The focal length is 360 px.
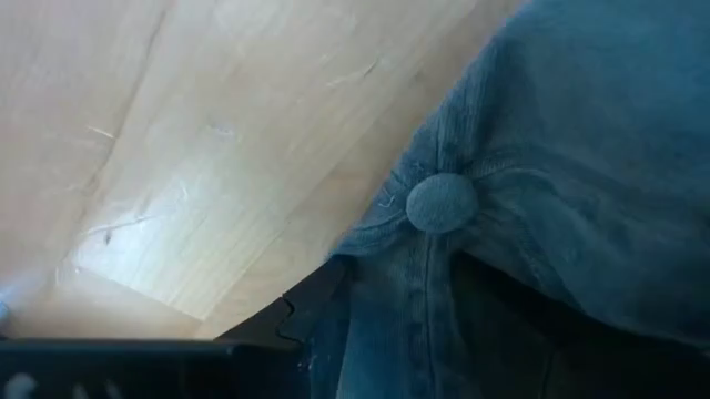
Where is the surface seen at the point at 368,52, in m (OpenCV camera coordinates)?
(0.002, -0.031, 0.073)

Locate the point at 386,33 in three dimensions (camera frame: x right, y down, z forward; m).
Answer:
(0.006, -0.033, 0.071)

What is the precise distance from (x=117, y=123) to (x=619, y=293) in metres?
0.123

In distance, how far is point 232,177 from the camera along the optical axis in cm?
9.0

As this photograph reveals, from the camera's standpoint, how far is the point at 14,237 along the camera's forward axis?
4.01 inches

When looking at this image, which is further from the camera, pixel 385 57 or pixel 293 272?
pixel 293 272

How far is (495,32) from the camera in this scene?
0.072m

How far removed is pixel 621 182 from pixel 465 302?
44 millimetres

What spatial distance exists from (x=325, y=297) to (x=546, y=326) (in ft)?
0.134

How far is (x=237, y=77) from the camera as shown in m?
0.076

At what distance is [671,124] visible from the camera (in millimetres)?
73

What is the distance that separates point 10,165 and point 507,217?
125 millimetres

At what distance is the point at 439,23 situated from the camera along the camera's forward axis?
0.070 meters

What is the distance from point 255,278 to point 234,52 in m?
0.065

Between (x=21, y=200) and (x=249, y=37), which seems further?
(x=21, y=200)

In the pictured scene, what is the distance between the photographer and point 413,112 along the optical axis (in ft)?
0.261

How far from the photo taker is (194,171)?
0.291 feet

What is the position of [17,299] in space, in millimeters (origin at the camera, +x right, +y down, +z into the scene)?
(-112, 32, 117)

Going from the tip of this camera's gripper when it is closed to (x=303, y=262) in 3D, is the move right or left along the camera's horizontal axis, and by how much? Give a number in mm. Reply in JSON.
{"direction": "left", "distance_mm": 26}

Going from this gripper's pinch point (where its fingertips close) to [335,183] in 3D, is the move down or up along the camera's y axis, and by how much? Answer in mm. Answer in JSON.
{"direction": "up", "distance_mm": 24}

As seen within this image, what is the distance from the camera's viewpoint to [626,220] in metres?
0.081

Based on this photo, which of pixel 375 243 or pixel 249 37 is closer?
pixel 249 37

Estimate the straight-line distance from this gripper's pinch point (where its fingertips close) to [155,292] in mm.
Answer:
76

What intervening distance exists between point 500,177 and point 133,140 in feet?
0.289

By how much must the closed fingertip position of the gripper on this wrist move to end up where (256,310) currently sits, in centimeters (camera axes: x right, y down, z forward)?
(-4.3, 1.6, 0.8)
